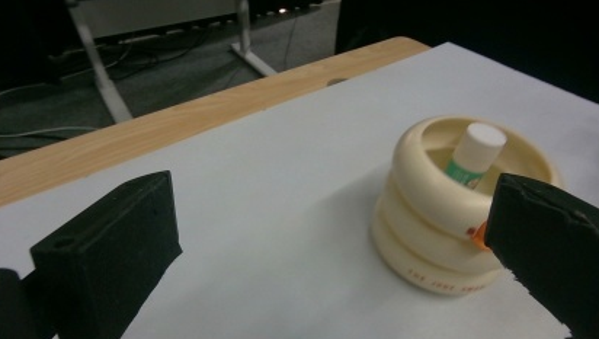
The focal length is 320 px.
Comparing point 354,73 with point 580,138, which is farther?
point 354,73

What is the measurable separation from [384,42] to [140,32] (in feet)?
5.451

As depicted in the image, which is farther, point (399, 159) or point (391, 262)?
point (391, 262)

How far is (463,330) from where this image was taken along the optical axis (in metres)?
0.213

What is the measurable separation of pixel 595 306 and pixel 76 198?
0.332 metres

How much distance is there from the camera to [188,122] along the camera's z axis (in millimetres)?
393

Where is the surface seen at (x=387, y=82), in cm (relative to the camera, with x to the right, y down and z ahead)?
(12.7, -12.6, 45.5)

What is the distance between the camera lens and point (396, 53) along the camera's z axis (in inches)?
22.42

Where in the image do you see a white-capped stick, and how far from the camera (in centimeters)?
(473, 153), 20.8 centimeters

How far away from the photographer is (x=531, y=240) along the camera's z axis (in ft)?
0.246

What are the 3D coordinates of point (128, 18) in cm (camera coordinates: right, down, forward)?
(-77.0, -68.2, 142.2)

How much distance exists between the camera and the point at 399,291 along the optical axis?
23.0cm

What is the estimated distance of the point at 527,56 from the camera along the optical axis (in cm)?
76.1

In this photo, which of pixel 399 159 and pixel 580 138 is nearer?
pixel 399 159

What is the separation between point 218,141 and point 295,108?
0.108 metres

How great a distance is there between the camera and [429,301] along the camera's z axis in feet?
0.742

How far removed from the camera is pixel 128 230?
0.061 metres

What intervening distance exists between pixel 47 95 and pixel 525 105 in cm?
183.4
